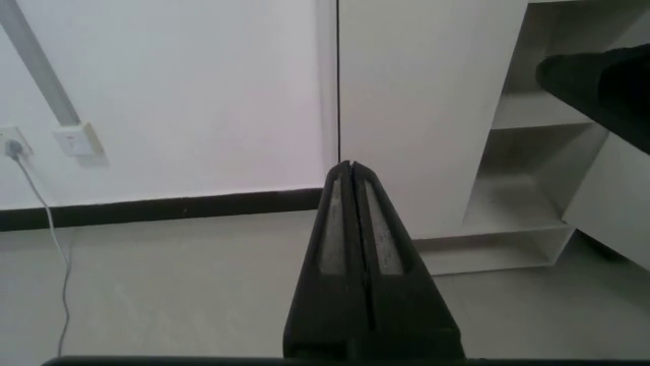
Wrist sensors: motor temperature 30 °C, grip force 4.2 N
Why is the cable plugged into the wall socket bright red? The cable plugged into the wall socket is white, not bright red.
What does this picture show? A black gripper points toward a pale floor and a white wall with a dark baseboard, with a white cable plugged in on the left and a white cabinet with empty open shelves on the right.
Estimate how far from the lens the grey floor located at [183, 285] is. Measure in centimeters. roughly 65.1 cm
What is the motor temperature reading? 30 °C
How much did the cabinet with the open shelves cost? I can't tell what the cabinet cost from a photo.
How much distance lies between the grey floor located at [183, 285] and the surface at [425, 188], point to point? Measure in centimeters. roughly 49.5 cm
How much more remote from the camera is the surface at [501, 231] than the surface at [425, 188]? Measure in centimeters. roughly 9.3 cm
